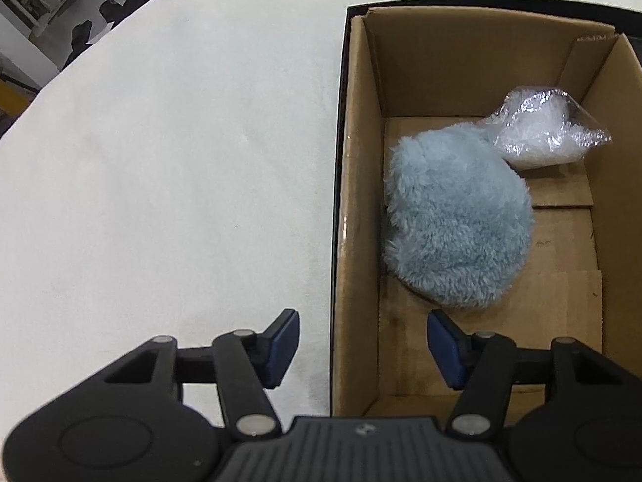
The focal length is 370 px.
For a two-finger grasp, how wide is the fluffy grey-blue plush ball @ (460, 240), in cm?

That'd be about 6.2 cm.

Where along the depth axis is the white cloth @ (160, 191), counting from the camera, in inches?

About 10.7 in.

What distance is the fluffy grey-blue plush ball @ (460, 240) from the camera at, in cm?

The depth is 13.8 cm.

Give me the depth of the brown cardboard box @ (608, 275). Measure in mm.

Somewhere near 173 mm.

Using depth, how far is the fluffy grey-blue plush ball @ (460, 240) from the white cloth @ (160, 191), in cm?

Estimated: 24.7 cm.

